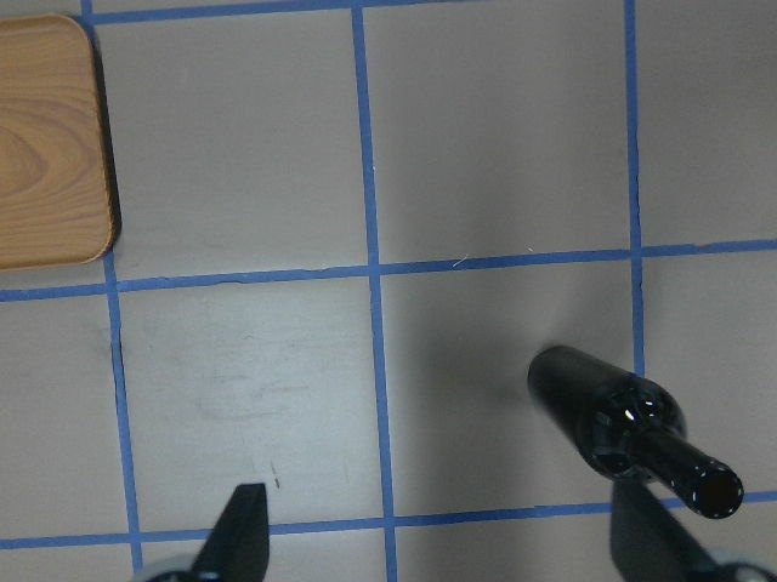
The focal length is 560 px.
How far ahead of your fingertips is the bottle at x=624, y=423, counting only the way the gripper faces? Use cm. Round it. 18 centimeters in the pointing direction.
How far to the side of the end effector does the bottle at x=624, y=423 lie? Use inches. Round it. Best guess: 5 inches right.
